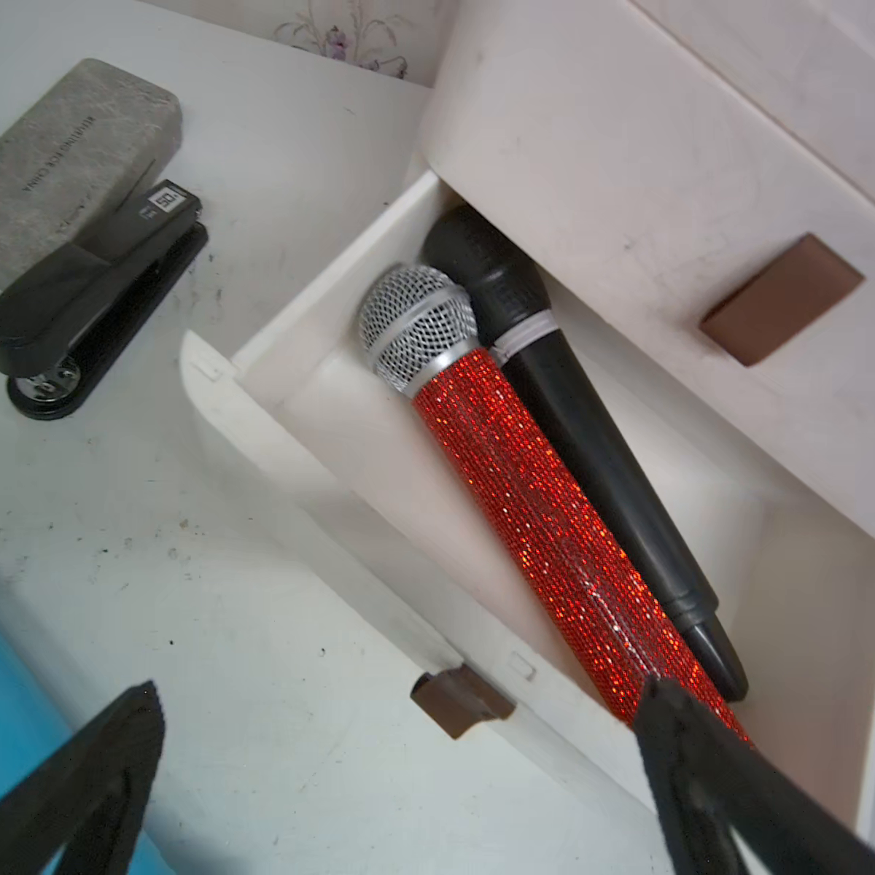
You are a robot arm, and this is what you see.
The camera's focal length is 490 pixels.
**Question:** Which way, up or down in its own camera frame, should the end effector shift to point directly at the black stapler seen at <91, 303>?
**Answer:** up

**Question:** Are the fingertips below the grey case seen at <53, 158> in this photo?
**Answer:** yes

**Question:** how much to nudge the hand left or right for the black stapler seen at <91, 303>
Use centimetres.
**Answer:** left: 15.7cm

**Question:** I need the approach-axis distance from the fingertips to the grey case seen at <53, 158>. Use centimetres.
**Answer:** 25.7cm

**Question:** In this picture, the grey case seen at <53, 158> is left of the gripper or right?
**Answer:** left

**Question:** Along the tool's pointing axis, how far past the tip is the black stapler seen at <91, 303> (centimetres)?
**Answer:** 18.6cm

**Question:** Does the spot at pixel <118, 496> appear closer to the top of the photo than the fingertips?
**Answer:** yes

